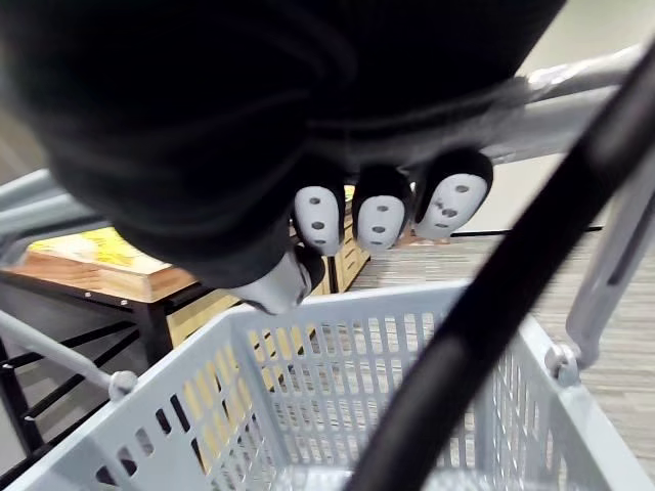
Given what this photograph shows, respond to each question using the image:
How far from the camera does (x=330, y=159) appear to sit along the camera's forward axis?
7.6 centimetres

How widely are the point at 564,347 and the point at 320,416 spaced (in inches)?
10.12

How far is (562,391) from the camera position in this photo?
5.11 inches

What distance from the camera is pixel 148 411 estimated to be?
0.22 meters

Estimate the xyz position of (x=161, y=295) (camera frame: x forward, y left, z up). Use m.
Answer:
(0.713, 0.364, -0.087)

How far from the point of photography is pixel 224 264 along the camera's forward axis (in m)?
0.07

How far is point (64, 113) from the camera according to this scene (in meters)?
0.05

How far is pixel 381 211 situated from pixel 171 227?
0.05 m

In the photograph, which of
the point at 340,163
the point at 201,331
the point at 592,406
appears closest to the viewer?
the point at 340,163

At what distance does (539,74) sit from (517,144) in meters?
0.01

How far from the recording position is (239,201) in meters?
0.06

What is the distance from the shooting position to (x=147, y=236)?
0.218 ft

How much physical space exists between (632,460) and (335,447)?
288mm

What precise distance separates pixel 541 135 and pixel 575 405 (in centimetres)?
11.5

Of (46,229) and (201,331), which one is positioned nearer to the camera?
(46,229)

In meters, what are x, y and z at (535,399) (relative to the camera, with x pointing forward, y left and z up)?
(0.156, -0.110, -0.072)

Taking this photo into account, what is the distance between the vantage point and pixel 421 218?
0.09 m

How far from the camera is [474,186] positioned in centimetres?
7.4

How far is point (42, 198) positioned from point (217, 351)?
0.23m

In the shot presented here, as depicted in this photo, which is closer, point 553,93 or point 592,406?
point 553,93

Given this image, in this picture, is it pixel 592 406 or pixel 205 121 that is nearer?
pixel 205 121

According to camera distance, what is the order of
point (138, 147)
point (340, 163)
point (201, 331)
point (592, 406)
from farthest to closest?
point (201, 331)
point (592, 406)
point (340, 163)
point (138, 147)

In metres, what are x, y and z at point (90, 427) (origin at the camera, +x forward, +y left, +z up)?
(0.190, 0.142, -0.105)
